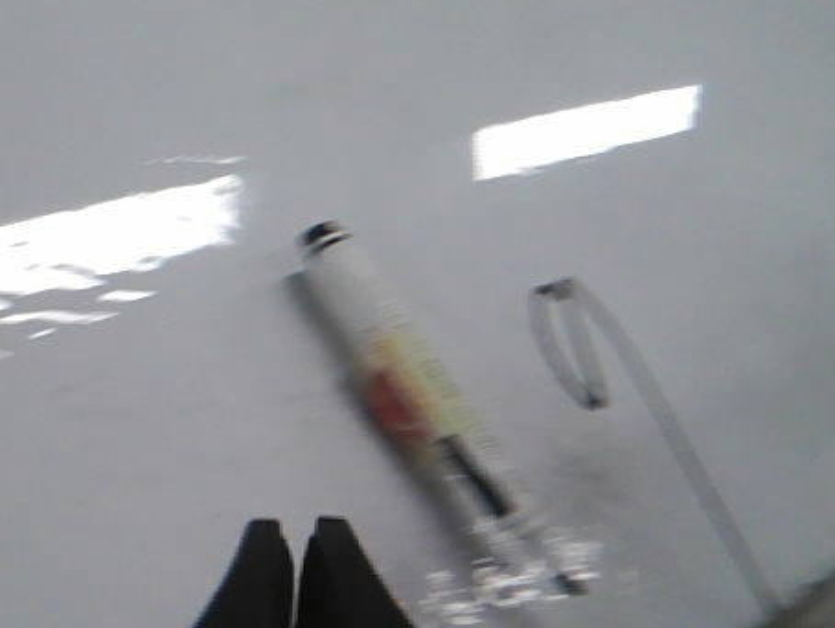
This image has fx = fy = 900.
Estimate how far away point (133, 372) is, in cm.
27.0
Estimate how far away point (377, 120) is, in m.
0.36
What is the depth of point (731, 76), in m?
0.49
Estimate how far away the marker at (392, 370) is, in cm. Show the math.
Physical size ≈ 13.3 cm
Edges: (301, 237), (527, 566)
Size in pixels = √((527 - 301)² + (566 - 237)²) = 399 px
Depth = focal length · physical size / size in pixels = 900 · 13.3 / 399 = 30.0 cm
